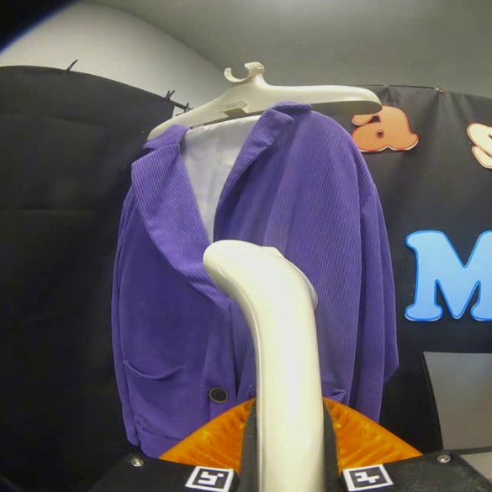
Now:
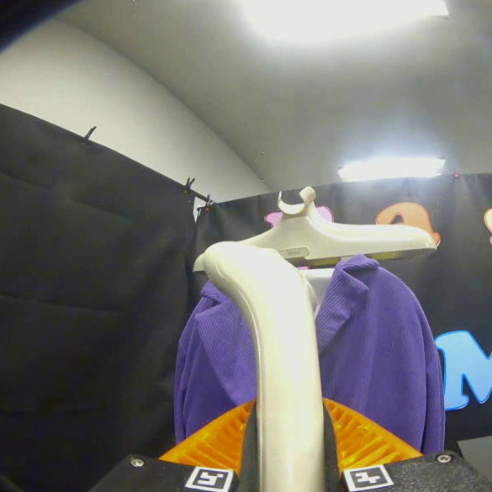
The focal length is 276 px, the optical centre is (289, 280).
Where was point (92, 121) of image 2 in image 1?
[75, 55]
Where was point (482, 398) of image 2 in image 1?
[456, 312]
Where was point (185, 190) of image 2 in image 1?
[164, 101]
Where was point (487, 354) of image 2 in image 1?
[463, 262]
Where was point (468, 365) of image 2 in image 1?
[442, 270]
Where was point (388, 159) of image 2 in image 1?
hidden
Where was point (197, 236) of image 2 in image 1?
hidden
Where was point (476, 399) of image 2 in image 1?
[450, 313]
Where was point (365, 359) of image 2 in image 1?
[284, 188]
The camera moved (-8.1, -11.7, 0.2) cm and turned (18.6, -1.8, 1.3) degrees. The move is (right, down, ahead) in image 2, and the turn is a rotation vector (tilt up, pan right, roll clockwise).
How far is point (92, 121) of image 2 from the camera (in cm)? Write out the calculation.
Match in image 1: (75, 55)
Lens distortion: too large to triangulate
Depth ≈ 102.5 cm
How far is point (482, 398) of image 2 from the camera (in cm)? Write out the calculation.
Match in image 1: (456, 312)
Lens distortion: too large to triangulate
Depth ≈ 63.2 cm
